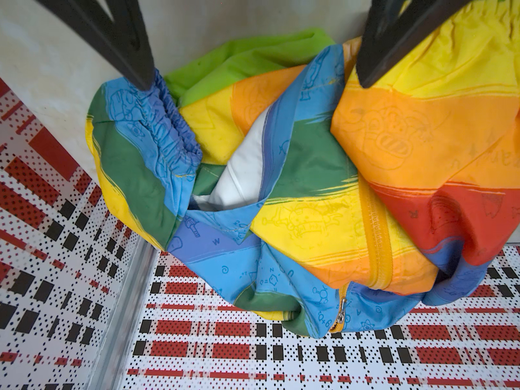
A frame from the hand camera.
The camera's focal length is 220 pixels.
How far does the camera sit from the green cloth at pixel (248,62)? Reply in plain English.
The distance from the camera to the green cloth at pixel (248,62) is 16 cm.
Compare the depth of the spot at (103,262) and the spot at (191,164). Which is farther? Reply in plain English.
When the spot at (103,262) and the spot at (191,164) are compared by camera distance, the farther is the spot at (103,262).
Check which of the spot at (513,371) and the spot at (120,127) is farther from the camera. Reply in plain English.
Checking the spot at (513,371) against the spot at (120,127), the farther from the camera turns out to be the spot at (513,371).
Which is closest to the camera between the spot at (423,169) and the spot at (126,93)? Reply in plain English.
Of the spot at (126,93) and the spot at (423,169), the one nearer the lens is the spot at (423,169).
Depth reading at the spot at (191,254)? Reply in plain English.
Along the camera's viewing axis, the spot at (191,254) is 22 cm out.
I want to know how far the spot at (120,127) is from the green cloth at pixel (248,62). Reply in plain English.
The vector from the spot at (120,127) to the green cloth at pixel (248,62) has a length of 11 cm.
